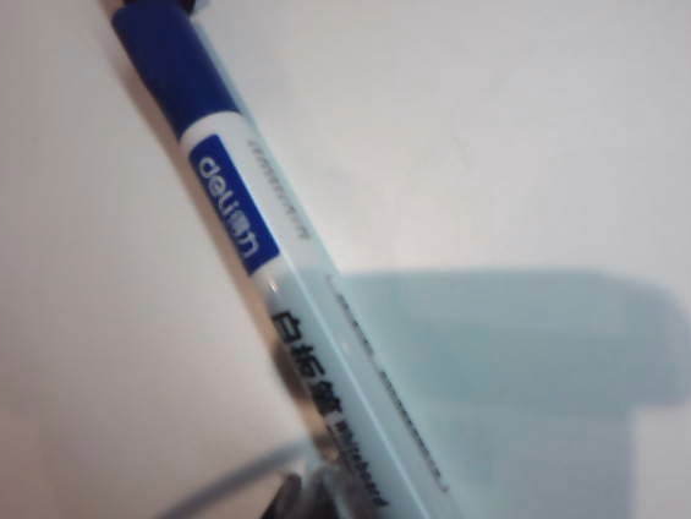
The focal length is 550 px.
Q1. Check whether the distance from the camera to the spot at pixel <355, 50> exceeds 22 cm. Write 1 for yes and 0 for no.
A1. 0

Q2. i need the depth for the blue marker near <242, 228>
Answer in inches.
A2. 4.3

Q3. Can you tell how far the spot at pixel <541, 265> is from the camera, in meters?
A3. 0.113

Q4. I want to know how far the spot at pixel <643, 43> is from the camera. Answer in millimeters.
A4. 117

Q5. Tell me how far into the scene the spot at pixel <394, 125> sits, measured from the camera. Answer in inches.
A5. 4.8

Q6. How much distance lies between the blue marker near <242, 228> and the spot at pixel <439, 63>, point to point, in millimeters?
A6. 57

